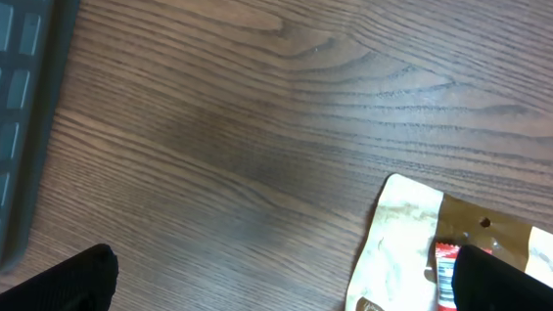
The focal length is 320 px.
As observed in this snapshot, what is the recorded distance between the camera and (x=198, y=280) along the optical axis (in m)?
0.272

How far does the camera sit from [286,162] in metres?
0.248

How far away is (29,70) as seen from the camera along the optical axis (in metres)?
0.240

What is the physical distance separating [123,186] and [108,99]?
72 mm

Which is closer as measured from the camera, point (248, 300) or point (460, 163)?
point (460, 163)

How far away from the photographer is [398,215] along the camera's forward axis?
0.796ft

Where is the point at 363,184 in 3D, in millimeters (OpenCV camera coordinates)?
(67, 22, 245)

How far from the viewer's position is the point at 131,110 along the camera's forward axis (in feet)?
0.836

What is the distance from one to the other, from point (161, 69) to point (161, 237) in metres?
0.137

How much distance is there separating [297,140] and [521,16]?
180 mm

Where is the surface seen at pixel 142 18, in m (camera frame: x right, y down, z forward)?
(-0.103, -0.106, 0.243)

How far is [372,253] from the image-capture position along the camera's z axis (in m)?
0.250

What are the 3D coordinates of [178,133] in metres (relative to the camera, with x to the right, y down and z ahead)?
(-0.078, -0.018, 0.254)

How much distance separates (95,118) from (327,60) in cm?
19.1

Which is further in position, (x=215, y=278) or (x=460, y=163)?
(x=215, y=278)

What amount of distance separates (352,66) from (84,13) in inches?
8.36

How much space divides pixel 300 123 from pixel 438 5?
0.423 ft

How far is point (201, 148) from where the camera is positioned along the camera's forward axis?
0.254 metres

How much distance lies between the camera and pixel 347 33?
229mm

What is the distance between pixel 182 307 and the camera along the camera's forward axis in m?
0.278

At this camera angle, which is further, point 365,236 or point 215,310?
point 215,310
